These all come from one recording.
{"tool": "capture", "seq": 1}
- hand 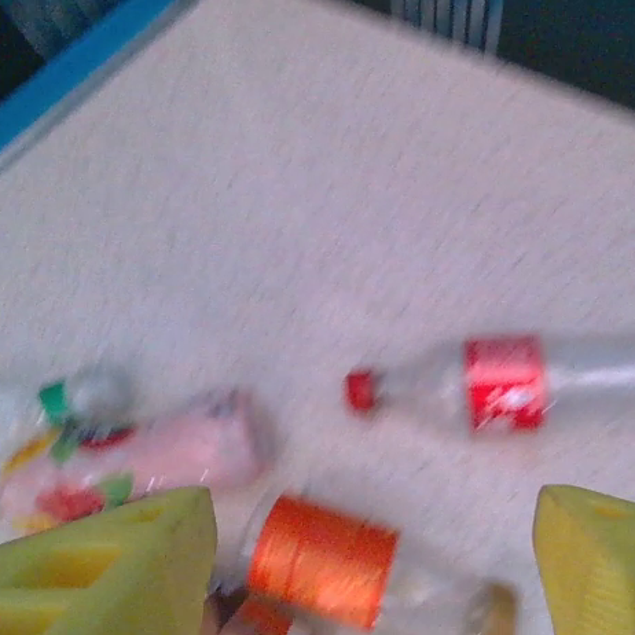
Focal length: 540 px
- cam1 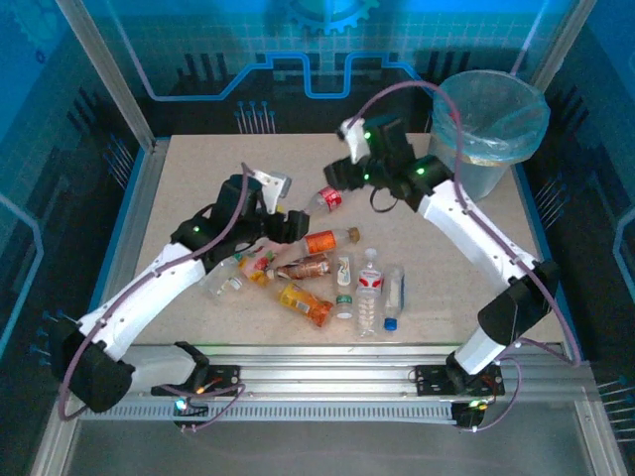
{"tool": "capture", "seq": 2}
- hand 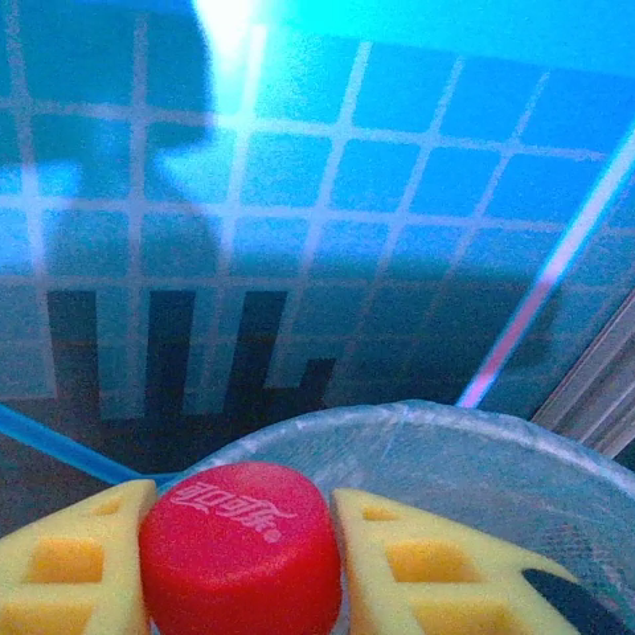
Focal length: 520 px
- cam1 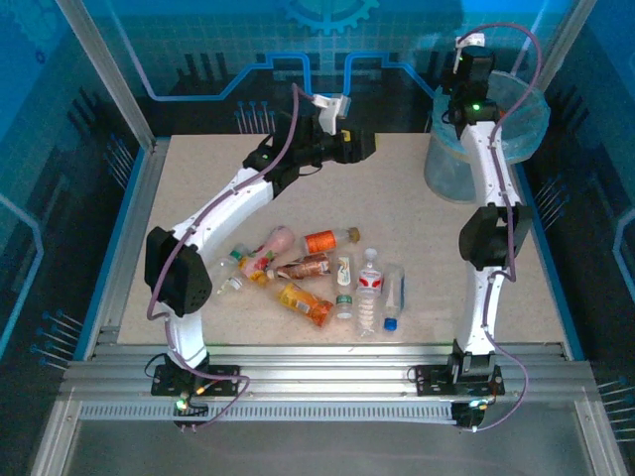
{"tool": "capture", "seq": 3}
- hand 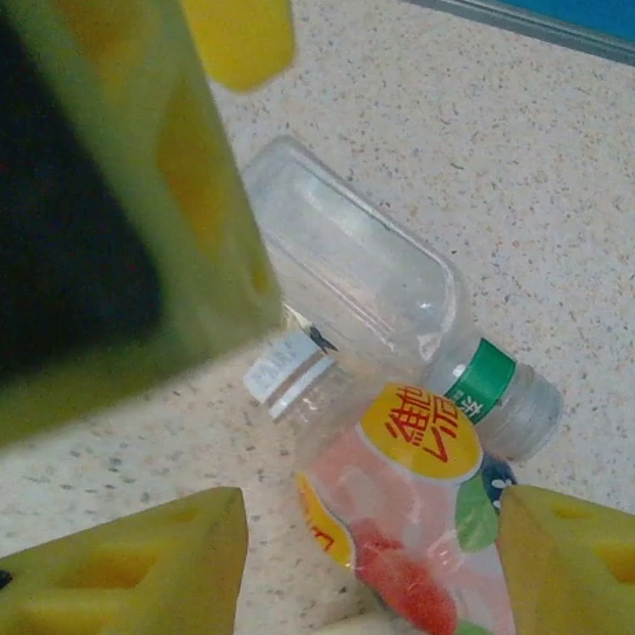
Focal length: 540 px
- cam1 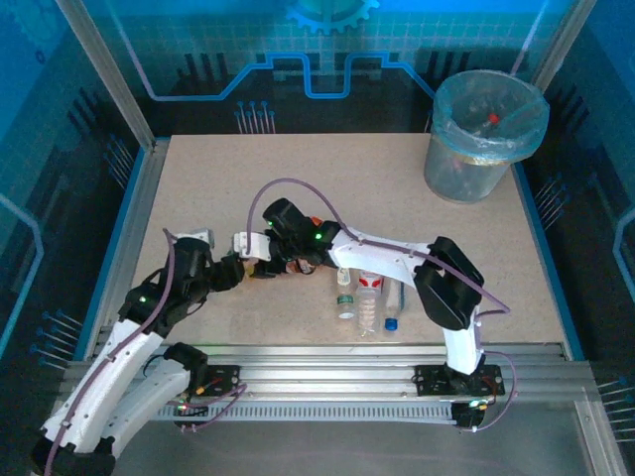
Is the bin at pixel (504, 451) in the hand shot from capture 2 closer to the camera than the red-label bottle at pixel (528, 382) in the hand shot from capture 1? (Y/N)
Y
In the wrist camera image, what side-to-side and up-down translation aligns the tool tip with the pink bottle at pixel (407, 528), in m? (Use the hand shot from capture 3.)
right 0.011 m, then down 0.060 m
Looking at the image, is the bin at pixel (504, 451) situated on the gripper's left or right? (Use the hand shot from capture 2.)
right
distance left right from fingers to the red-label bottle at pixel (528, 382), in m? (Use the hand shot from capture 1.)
right 0.096 m
